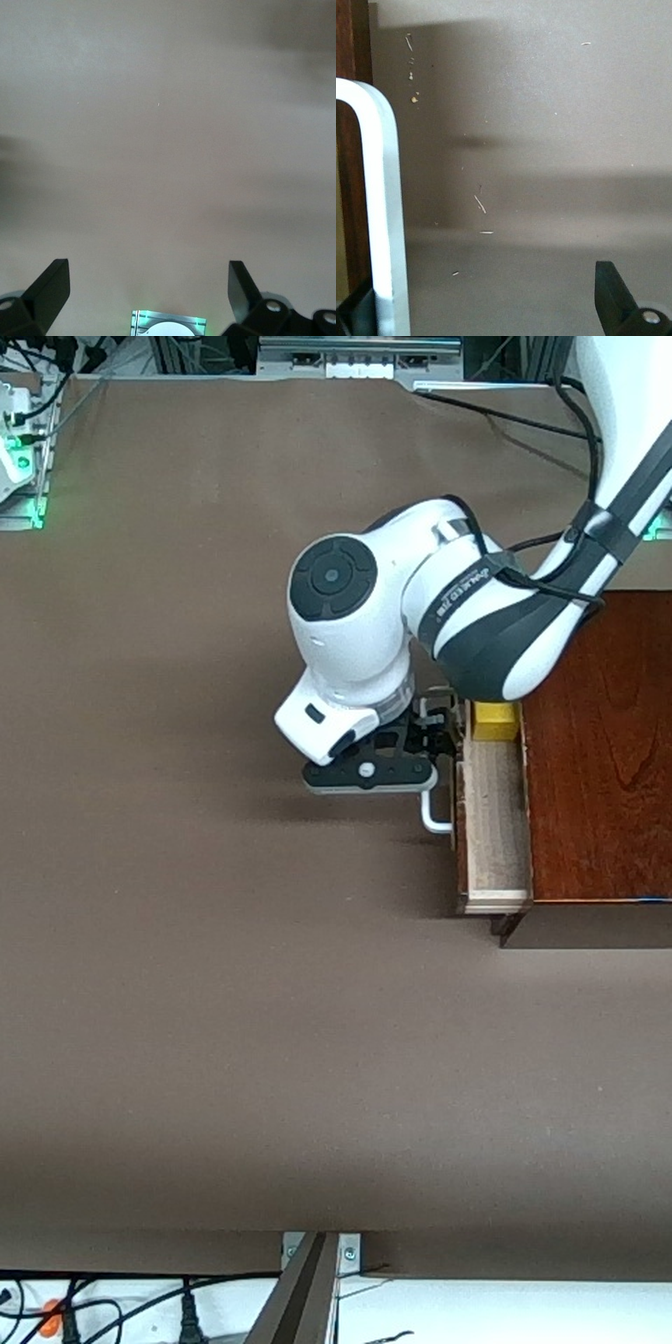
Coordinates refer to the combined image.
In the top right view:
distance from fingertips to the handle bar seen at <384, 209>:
7.3 cm
